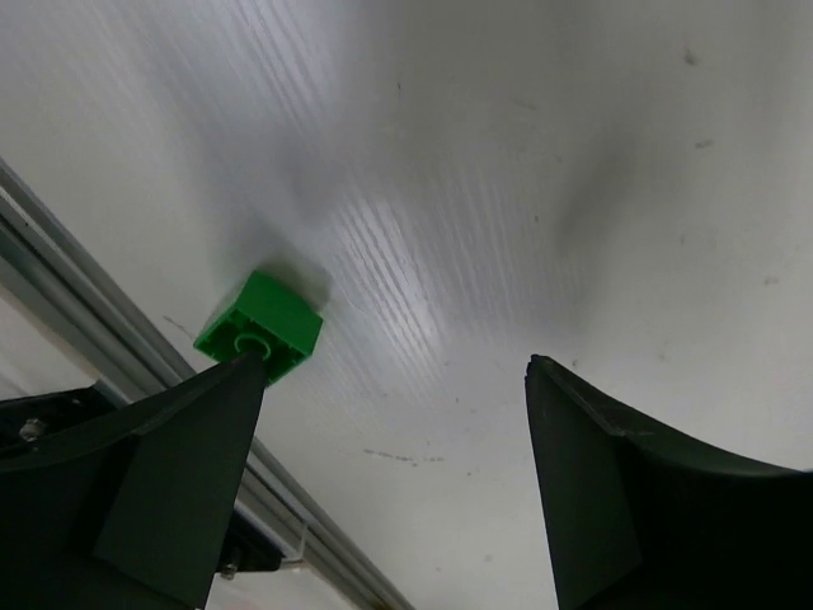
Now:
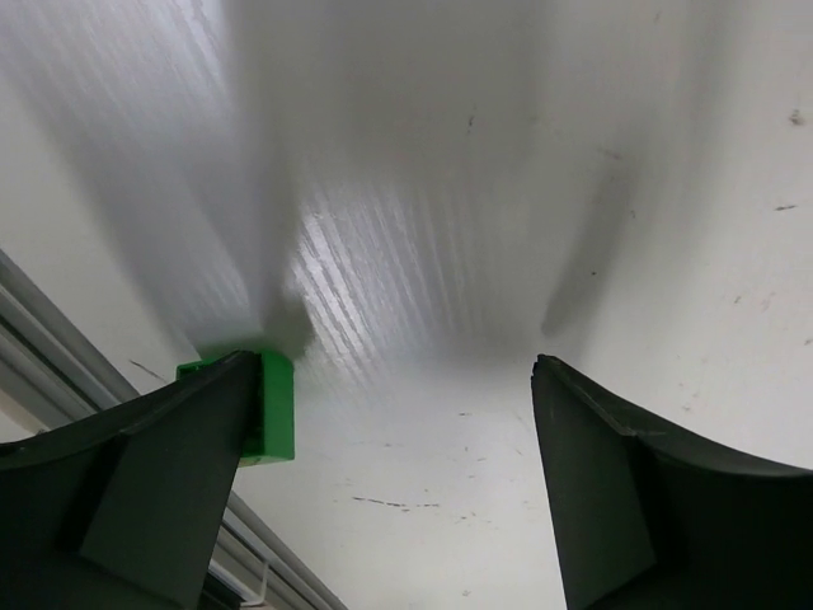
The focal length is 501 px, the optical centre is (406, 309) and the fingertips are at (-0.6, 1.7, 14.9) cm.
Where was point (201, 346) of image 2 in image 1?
[234, 296]
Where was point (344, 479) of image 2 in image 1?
[355, 432]
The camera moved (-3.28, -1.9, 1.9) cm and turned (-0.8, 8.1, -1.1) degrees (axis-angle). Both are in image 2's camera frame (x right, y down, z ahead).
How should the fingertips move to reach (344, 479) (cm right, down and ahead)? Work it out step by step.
Match in image 1: (355, 432)
Lens distortion: small
Without the rotation = (355, 432) rotated by (0.8, -8.1, 1.1) degrees = (280, 426)
Shift in x = 280 - 344 = -64 px
Pixels from centre = 280 - 406 = -126 px
Depth = (focal length × move right - pixels from centre × move ahead) / shift = (501 × (-3.28) - (-126) × 1.9) / (-64) = (-1643.28 - (-239.4)) / (-64) = -1403.88 / (-64) = 21.9 cm
Right of the camera = (x - centre x) × depth / focal length = (344 - 406) × 21.9 / 501 = -2.7 cm
Down from the camera = (y - centre y) × depth / focal length = (479 - 309) × 21.9 / 501 = 7.4 cm
Offset = (right, down, depth) - fingertips = (-2.7, 7.4, 21.9) - (-0.6, 1.7, 14.9) = (-2.1, 5.7, 7.0) cm
Between the fingers? no
